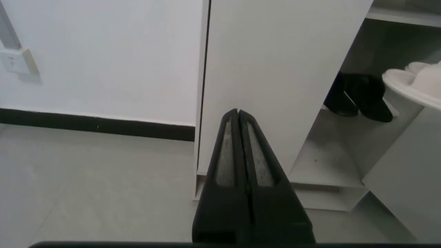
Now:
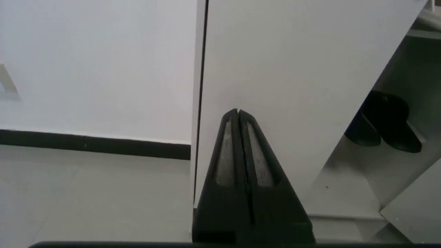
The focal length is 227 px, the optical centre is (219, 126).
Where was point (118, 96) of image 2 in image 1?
[129, 80]
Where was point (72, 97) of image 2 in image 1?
[88, 80]
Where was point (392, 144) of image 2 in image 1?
[367, 115]
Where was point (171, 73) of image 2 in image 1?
[178, 58]
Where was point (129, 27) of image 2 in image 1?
[142, 16]
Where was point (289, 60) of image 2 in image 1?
[276, 34]
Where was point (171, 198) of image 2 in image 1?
[176, 172]
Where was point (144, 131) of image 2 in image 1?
[151, 113]
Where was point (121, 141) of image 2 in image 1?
[130, 122]
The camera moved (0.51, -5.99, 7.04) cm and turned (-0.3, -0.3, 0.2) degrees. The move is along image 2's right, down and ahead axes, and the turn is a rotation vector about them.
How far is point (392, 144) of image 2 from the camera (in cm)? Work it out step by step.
Same point in image 1: (367, 115)
Lens distortion: small
Corrected for the turn = (367, 115) rotated by (0.3, 0.3, -0.2) degrees = (369, 113)
Disparity in y = 113 - 144 = -31 px
Pixels from centre = 113 - 126 = -13 px
Depth = (focal length × move down - pixels from centre × move ahead) / disparity = (227 × (-5.99) - (-13) × 7.04) / (-31) = (-1359.73 - (-91.52)) / (-31) = -1268.21 / (-31) = 40.9 cm
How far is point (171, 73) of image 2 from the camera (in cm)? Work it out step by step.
Same point in image 1: (178, 58)
Lens distortion: small
Corrected for the turn = (178, 58) rotated by (0.3, 0.3, -0.2) degrees = (179, 57)
Disparity in y = 57 - 73 = -16 px
Pixels from centre = 57 - 126 = -69 px
Depth = (focal length × move down - pixels from centre × move ahead) / disparity = (227 × (-5.99) - (-69) × 7.04) / (-16) = (-1359.73 - (-485.76)) / (-16) = -873.97 / (-16) = 54.6 cm
